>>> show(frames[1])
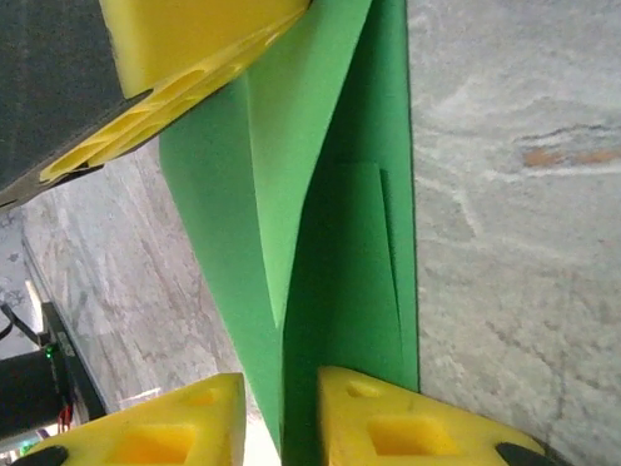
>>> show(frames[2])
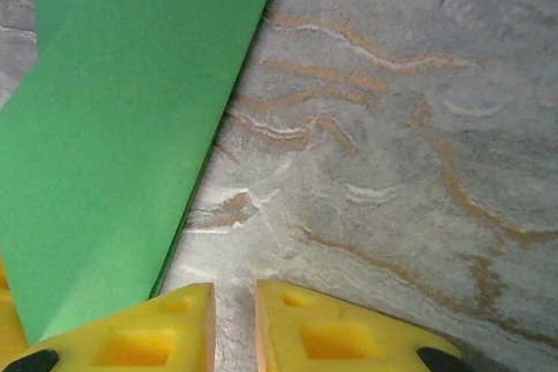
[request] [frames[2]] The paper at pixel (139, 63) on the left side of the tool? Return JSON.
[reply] {"result": true}
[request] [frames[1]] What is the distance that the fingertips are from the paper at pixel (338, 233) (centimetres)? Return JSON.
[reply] {"result_cm": 3.2}
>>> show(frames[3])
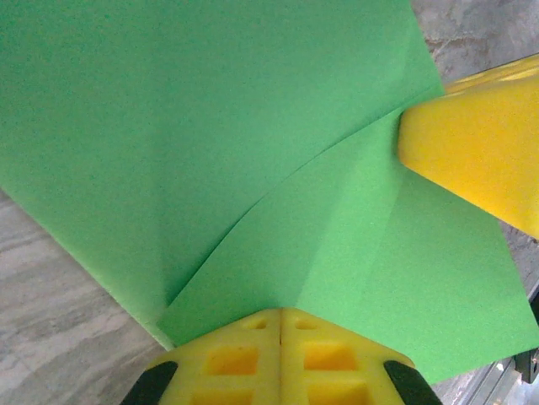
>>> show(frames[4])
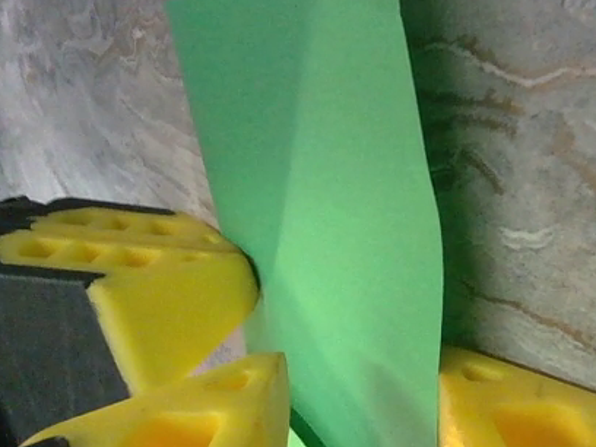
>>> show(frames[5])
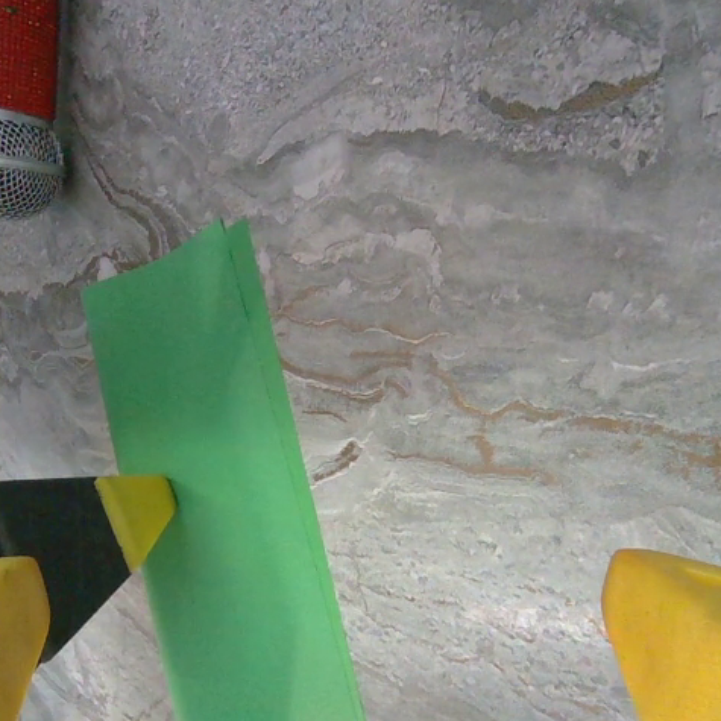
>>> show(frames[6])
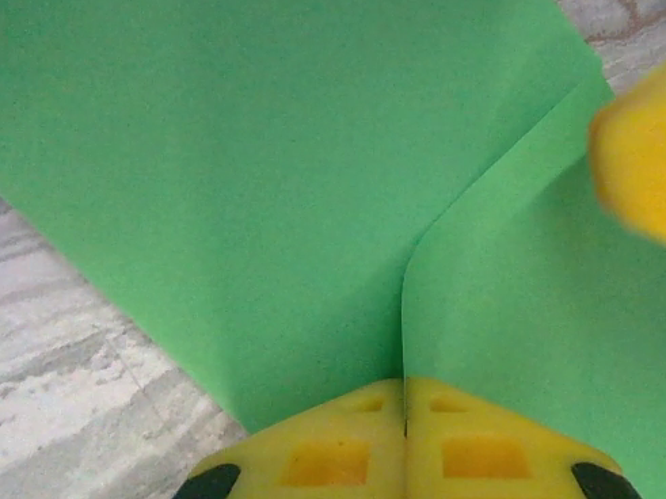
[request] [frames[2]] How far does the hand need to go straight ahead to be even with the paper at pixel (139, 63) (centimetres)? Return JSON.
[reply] {"result_cm": 2.7}
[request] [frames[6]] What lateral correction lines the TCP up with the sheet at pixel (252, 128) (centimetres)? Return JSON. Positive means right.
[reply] {"right_cm": -2.4}
